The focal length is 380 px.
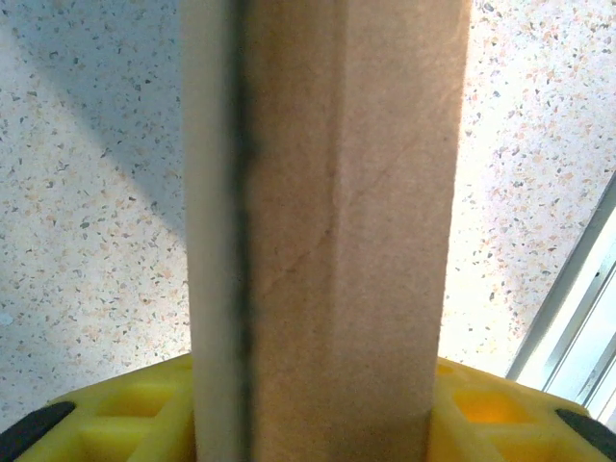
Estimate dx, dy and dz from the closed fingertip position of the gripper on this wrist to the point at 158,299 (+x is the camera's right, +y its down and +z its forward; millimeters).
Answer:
(-84, 4, 114)

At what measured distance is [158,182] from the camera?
19.4cm

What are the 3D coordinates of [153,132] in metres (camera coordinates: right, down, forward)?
(-0.078, -0.050, 0.189)

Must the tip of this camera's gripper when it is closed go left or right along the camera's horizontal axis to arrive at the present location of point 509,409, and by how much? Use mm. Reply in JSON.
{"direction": "right", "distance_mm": 35}

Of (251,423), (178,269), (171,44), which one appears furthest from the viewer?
(178,269)

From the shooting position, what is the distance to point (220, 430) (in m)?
0.06

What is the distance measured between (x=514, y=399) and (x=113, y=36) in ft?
0.70

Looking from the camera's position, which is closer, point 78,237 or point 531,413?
point 531,413

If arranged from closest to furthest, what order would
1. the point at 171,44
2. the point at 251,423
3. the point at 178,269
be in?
1. the point at 251,423
2. the point at 171,44
3. the point at 178,269

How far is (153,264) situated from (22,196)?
0.246 feet

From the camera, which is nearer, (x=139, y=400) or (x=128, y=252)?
(x=139, y=400)

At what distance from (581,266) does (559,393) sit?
82 millimetres

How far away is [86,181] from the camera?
0.19 meters

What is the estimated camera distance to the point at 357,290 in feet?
0.18

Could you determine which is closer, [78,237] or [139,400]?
[139,400]

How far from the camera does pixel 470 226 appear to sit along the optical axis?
20.5 centimetres

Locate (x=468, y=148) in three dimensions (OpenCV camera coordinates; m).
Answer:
(0.085, -0.043, 0.197)

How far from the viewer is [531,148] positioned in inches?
7.79

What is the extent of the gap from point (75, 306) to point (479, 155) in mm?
235

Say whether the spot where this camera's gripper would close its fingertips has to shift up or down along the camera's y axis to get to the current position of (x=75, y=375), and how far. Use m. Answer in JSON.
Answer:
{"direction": "down", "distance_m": 0.050}

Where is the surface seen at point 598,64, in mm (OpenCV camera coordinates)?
(149, -85, 190)

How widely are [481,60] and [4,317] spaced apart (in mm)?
290

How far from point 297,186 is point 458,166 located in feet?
0.56

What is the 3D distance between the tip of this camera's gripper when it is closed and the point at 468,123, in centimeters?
15.8

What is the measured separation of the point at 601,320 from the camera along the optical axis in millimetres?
219

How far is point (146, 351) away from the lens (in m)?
0.21

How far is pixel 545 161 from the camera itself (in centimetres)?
19.9
